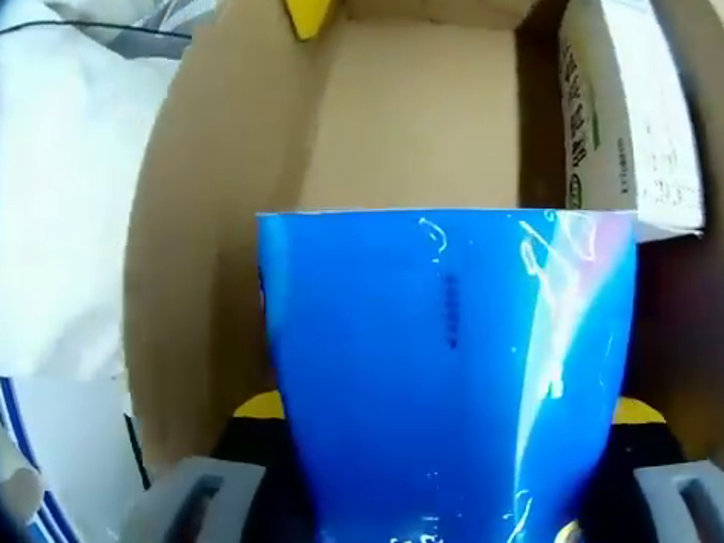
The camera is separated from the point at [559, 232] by six centimetres.
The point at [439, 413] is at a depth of six centimetres.
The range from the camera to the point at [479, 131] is thirteen centimetres.
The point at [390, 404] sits seven centimetres from the camera.
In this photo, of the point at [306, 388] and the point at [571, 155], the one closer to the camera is the point at [306, 388].
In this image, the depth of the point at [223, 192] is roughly nine centimetres.
